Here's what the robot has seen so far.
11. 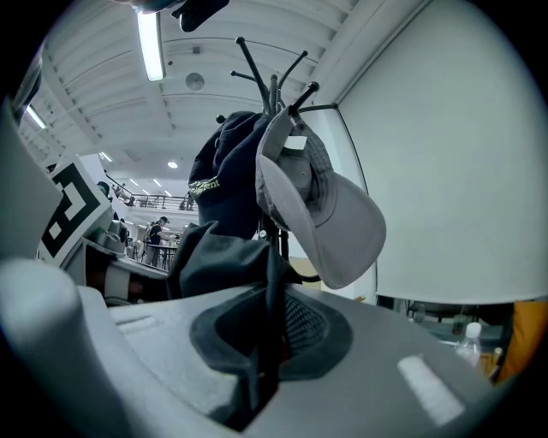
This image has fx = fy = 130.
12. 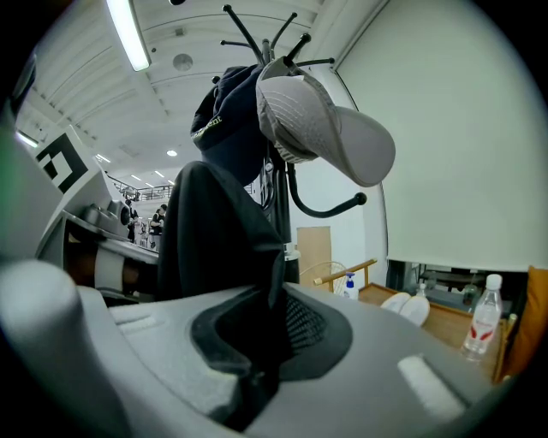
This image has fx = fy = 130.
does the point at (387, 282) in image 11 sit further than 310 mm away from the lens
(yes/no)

yes

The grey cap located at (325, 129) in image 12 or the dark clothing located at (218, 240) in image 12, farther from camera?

the dark clothing

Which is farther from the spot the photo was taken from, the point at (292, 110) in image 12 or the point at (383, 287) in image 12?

the point at (383, 287) in image 12

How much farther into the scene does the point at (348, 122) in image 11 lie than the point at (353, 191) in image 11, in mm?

832 mm

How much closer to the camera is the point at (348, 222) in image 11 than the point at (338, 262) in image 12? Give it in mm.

754 mm

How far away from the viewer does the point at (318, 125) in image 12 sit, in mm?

69 mm

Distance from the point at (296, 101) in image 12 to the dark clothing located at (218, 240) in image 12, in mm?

120 mm

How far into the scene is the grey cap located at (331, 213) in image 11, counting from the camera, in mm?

165 mm

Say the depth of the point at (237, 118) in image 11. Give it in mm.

194 mm

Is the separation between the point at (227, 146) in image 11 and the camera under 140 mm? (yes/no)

no

